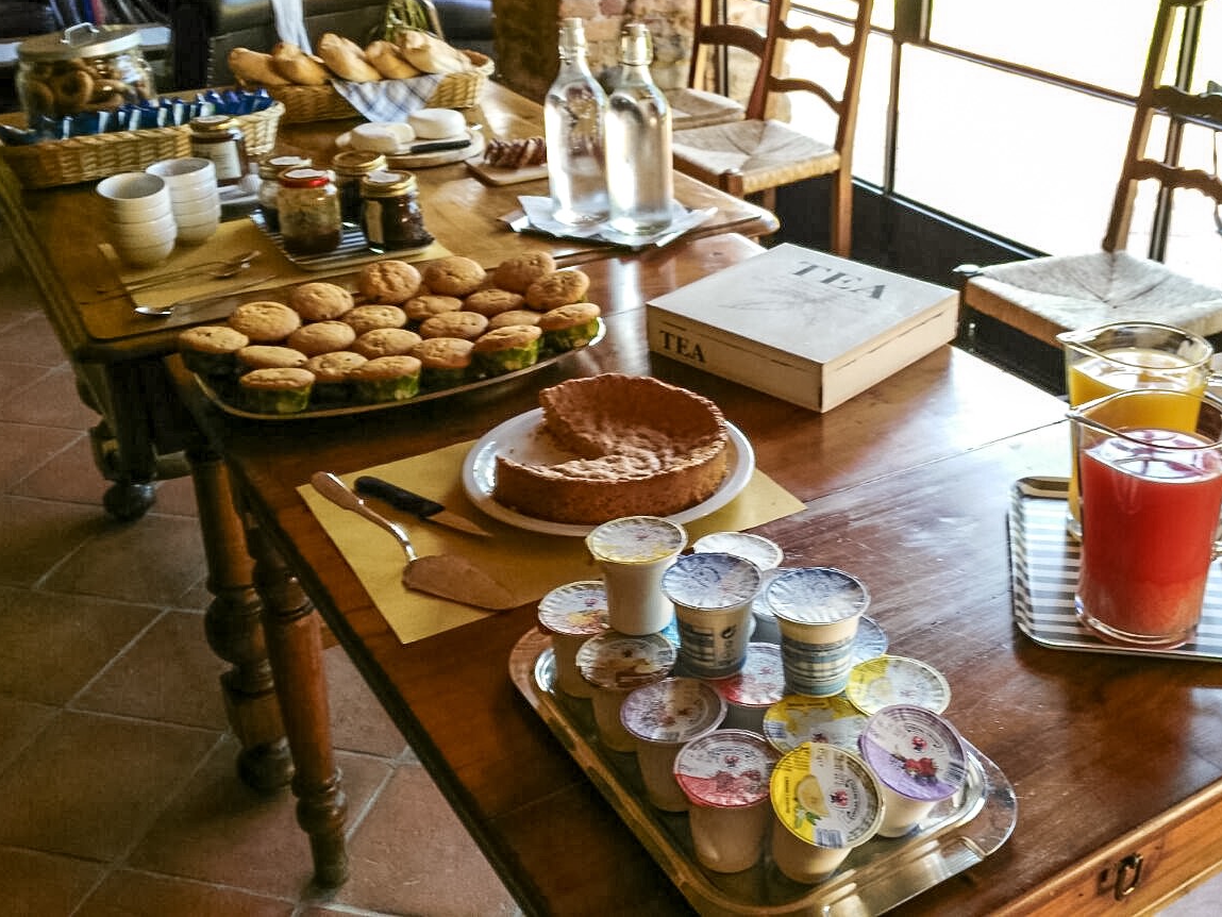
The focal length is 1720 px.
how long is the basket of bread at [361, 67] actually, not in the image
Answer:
~1.4 ft.
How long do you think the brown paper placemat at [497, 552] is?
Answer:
~1.3 ft.
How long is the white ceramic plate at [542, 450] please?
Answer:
~0.9 ft.
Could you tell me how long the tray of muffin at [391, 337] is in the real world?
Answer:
~1.4 ft.
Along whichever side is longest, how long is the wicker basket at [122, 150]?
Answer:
~1.3 ft.
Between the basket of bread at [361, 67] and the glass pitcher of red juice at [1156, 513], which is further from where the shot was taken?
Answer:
The basket of bread.
